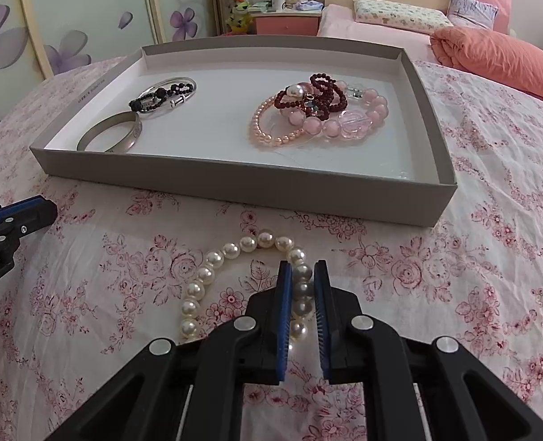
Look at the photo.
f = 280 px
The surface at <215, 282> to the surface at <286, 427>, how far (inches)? ~3.0 in
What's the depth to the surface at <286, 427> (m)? Roughly 0.090 m.
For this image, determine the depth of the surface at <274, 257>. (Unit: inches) It's 5.4 in away.
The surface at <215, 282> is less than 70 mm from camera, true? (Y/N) N
